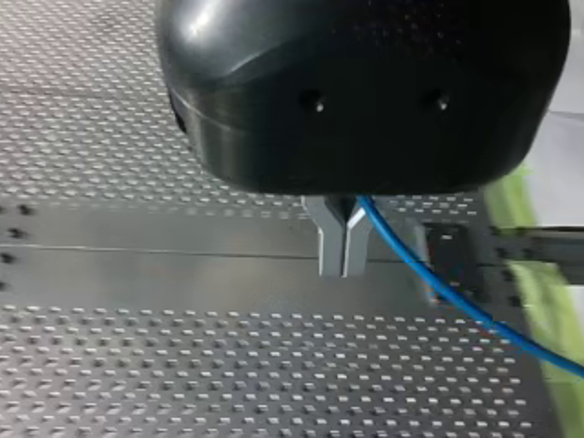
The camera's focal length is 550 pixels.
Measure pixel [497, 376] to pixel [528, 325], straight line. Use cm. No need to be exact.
Approximately 7 centimetres
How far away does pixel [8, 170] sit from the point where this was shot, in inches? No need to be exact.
Approximately 24 inches
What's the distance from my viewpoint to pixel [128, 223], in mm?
Approximately 576 millimetres
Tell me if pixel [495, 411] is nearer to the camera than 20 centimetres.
No
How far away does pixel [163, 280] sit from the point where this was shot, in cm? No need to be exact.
Approximately 54 centimetres
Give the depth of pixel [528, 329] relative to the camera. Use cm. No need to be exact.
Approximately 53 centimetres
